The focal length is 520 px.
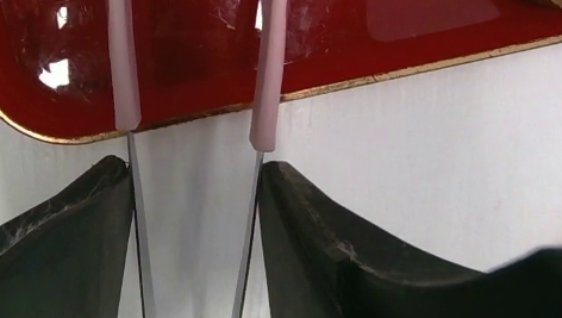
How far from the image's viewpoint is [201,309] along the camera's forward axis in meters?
0.198

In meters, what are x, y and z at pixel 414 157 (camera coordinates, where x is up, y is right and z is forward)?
(0.001, 0.047, 0.194)

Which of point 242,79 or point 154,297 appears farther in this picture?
point 154,297

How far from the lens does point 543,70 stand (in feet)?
0.634

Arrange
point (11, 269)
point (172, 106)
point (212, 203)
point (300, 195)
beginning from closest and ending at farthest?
point (11, 269)
point (300, 195)
point (172, 106)
point (212, 203)

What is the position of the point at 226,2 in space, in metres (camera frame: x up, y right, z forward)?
(0.052, -0.018, 0.166)

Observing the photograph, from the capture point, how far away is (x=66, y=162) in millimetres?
174

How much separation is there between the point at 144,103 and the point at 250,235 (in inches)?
2.48

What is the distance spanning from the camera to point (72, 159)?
0.569ft

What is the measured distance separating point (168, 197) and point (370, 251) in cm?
11.2

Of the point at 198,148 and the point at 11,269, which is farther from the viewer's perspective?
the point at 198,148

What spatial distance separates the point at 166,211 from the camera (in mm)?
184

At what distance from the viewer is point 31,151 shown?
170 mm

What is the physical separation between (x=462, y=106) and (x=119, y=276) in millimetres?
131

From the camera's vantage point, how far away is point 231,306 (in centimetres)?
19.9

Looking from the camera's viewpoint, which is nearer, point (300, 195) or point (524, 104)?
point (300, 195)

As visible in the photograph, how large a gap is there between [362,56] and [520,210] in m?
0.087

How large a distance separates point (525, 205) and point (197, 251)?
12.3cm

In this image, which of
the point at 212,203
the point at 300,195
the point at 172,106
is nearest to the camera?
the point at 300,195

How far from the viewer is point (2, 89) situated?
149 millimetres

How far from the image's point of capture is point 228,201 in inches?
7.38

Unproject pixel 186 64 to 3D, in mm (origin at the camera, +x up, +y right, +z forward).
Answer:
(32, -32, 169)
